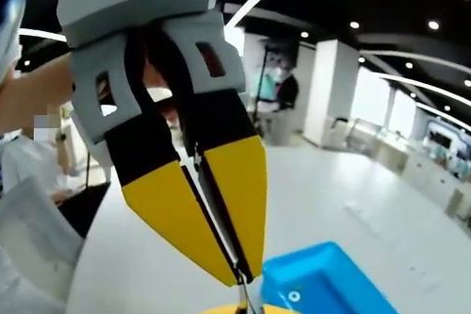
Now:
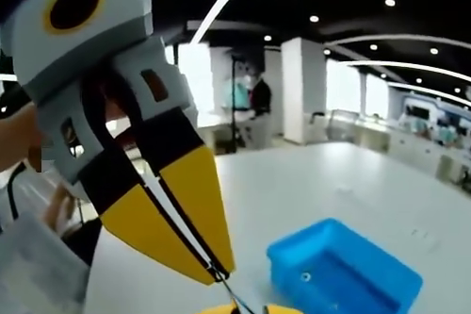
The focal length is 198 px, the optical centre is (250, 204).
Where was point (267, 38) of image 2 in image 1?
[304, 34]
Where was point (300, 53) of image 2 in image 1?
[334, 55]
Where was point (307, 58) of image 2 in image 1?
[340, 62]
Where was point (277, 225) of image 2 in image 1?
[278, 234]
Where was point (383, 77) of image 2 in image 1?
[413, 97]
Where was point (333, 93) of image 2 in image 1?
[360, 102]
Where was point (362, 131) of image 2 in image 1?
[381, 146]
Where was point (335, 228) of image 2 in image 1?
[335, 252]
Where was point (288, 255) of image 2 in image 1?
[282, 271]
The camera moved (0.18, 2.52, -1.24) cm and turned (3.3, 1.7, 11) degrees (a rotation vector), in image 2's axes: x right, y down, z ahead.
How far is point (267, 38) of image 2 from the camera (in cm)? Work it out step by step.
Match in image 1: (304, 34)
Lens distortion: too large to triangulate
Depth ≈ 287.0 cm
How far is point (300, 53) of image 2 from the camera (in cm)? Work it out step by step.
Match in image 1: (334, 55)
Lens distortion: too large to triangulate
Depth ≈ 265.3 cm
